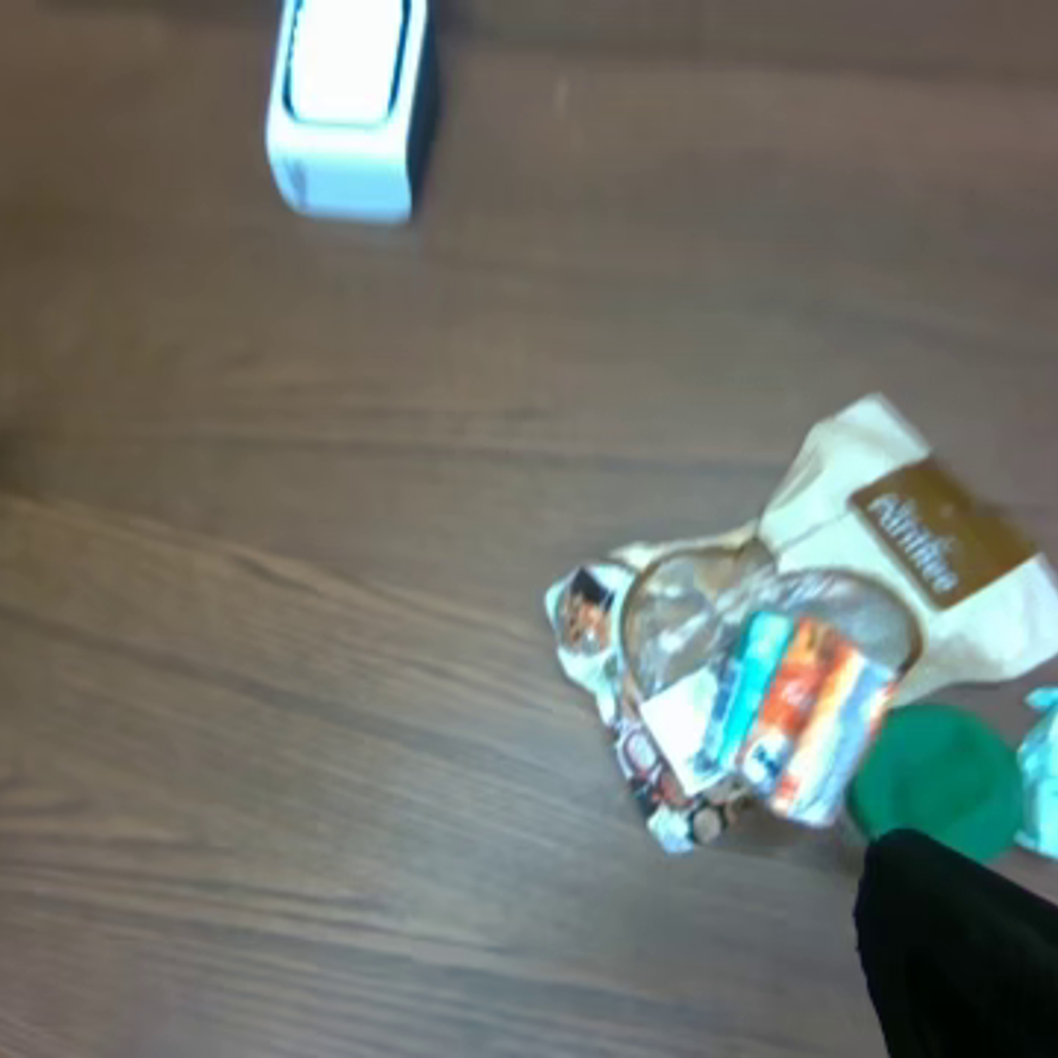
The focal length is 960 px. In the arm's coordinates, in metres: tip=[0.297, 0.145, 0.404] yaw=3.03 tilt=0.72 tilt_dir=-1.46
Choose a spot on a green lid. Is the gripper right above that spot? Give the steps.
Green lid: at (936, 783)
Going straight down, the gripper lands at: (558, 805)
Error right in the image ≈ 0.155 m
Error up in the image ≈ 0.010 m
Image right, in the arm's axes = (cos(yaw), sin(yaw)) = (cos(3.03), sin(3.03)) = (-0.994, 0.111)
Image up, in the arm's axes = (-sin(yaw), cos(yaw)) = (-0.111, -0.994)
Move = error right × image right + error up × image up = 0.155 × (-0.994, 0.111) + 0.010 × (-0.111, -0.994) = (-0.155, 0.007) m
Goal = tip + move = (0.297, 0.145) + (-0.155, 0.007) = (0.142, 0.152) m
Length of the move = √((-0.155)² + 0.007²) = 0.155 m
Lined up (within 0.02 m)? 0.155 ≥ 0.02, so no
